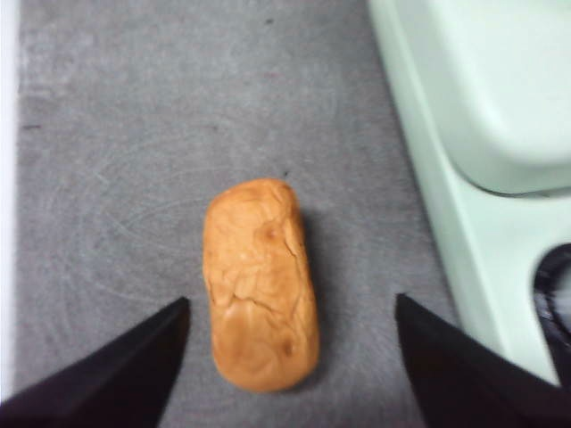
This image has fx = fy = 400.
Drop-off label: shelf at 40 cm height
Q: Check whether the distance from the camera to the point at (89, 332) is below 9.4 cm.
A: no
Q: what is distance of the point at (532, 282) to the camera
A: 16 cm
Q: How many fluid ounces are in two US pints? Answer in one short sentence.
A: Two US pints equal 32 US fluid ounces.
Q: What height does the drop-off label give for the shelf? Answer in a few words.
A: 40 cm
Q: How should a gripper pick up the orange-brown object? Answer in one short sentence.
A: Grip it gently across its narrow sides near the middle, then lift it straight up.
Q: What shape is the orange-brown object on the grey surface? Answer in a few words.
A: Long with rounded ends
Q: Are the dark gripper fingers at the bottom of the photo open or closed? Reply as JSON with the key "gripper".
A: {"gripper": "open"}
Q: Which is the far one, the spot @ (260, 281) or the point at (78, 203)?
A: the point at (78, 203)
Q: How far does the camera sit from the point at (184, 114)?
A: 24 cm
